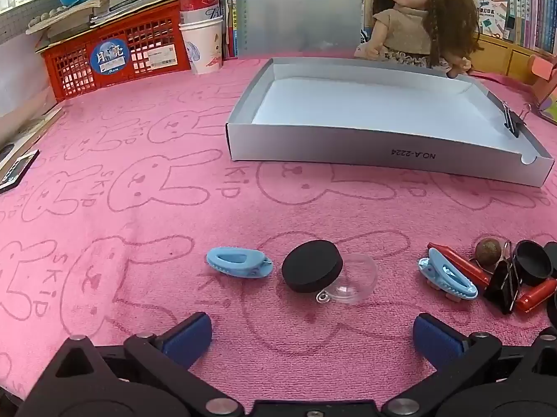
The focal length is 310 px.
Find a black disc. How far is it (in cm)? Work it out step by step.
Position in the image: (311, 265)
Edges: (285, 283), (338, 250)
Span in pixels = √((338 - 285)² + (283 - 250)²) = 62 px
Physical span ≈ 3.3 cm
Distance = focal length · physical span / span in pixels = 310 · 3.3 / 62 = 16.5 cm
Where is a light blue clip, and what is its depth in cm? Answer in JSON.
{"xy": [239, 263], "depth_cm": 16.9}
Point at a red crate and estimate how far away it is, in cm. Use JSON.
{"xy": [108, 59], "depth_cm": 44.7}
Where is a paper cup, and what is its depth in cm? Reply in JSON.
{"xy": [203, 42], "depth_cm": 41.0}
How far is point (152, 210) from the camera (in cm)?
21.4
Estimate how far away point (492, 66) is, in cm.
48.3
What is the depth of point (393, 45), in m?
0.418
